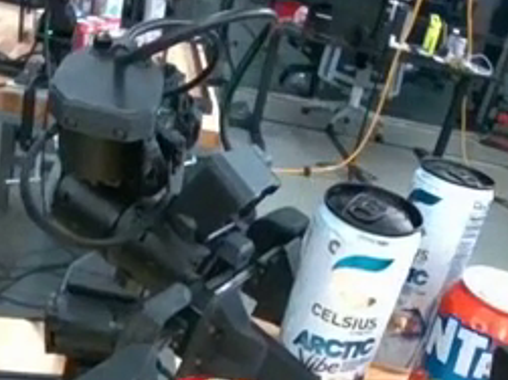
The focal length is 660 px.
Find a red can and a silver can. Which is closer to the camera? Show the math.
Red can: pixel (492, 312), depth ≈ 36.2 cm
Silver can: pixel (452, 193), depth ≈ 43.6 cm
Compare the depths: 36.2 < 43.6
Answer: red can
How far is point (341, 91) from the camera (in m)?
4.760
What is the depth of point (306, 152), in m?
4.124
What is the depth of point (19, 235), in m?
2.305
